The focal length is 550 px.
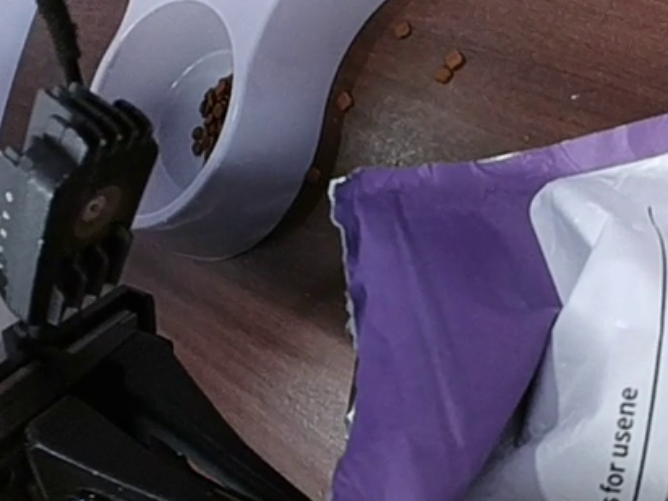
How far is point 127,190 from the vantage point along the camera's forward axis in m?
0.126

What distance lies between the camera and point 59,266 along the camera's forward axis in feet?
0.388

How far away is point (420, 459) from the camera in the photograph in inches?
2.84

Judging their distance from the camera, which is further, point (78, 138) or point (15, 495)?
point (15, 495)

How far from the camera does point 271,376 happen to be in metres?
0.294

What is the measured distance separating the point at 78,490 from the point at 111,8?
39.6cm

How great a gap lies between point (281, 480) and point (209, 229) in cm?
16.3

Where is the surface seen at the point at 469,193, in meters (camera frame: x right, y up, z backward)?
(0.031, 0.013, -0.125)

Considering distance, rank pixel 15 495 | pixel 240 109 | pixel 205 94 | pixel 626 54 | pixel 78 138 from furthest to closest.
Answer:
pixel 205 94, pixel 240 109, pixel 626 54, pixel 15 495, pixel 78 138

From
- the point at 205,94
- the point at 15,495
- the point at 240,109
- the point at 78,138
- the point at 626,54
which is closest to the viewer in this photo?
the point at 78,138

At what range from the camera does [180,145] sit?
33.3 centimetres

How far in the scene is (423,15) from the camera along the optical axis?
257 mm

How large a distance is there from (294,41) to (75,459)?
206 mm

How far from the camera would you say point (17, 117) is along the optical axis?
47.7 centimetres

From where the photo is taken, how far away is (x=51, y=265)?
114mm

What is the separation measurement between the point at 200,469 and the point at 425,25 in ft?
0.730

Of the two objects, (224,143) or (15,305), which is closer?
(15,305)

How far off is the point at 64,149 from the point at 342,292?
0.186 m

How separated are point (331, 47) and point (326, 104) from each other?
0.030m

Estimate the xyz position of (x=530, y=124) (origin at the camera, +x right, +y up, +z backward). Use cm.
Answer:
(8.6, 5.6, -22.8)

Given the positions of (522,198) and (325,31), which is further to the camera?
(325,31)

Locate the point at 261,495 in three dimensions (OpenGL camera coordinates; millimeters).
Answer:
(-21, -67, -141)

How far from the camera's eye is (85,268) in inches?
5.11
